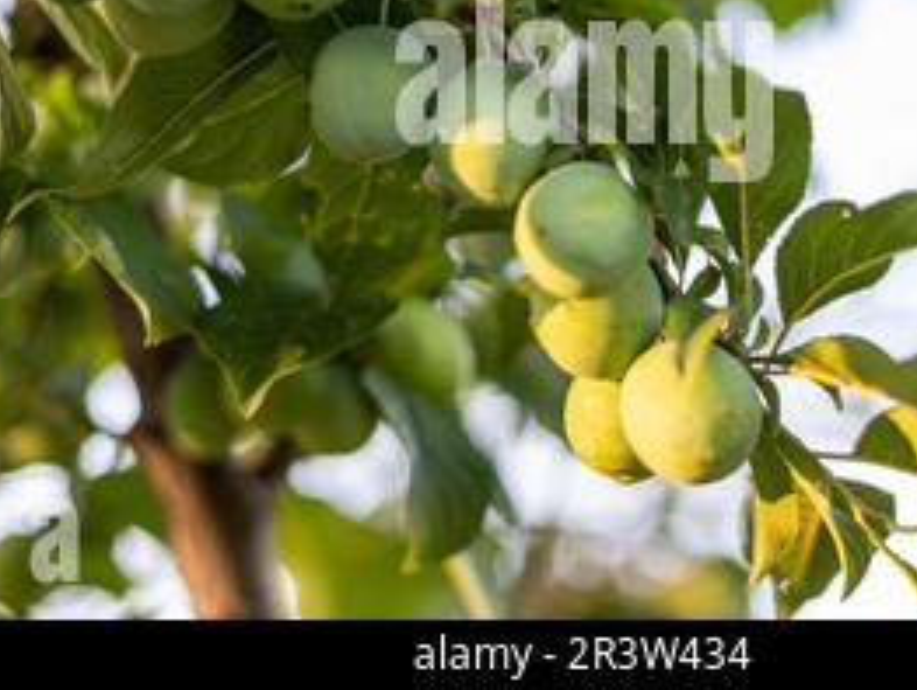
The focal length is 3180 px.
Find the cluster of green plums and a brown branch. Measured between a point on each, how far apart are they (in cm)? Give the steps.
Cluster of green plums: at (355, 117), depth ≈ 65.3 cm
Brown branch: at (197, 492), depth ≈ 104.5 cm
Offset across the image ≈ 14.6 cm
Depth offset = 104.5 − 65.3 = 39.2 cm
Distance = √(offset across the image² + depth offset²) = √(14.6² + 39.2²) = 41.8 cm
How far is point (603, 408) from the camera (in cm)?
68.6
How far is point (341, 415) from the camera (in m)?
0.953
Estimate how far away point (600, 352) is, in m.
0.668
